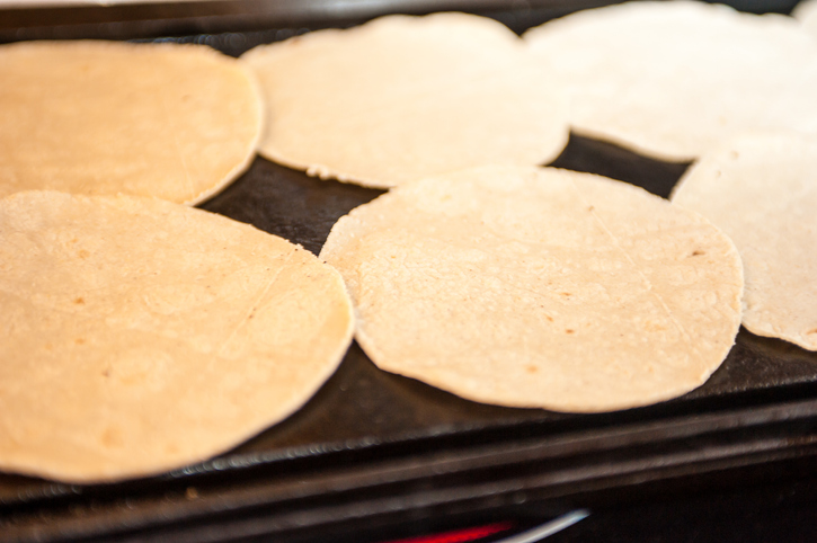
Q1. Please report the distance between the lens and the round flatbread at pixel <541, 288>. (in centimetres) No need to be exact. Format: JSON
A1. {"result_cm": 29}

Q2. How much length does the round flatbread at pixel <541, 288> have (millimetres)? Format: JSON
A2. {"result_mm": 150}

